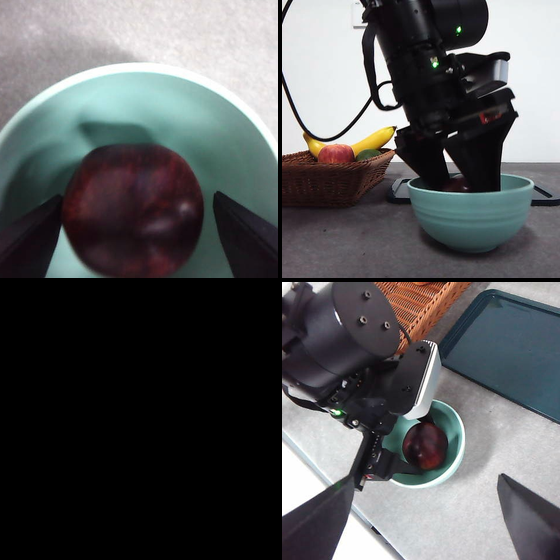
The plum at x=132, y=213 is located 3.0 centimeters from the end effector's fingertips.
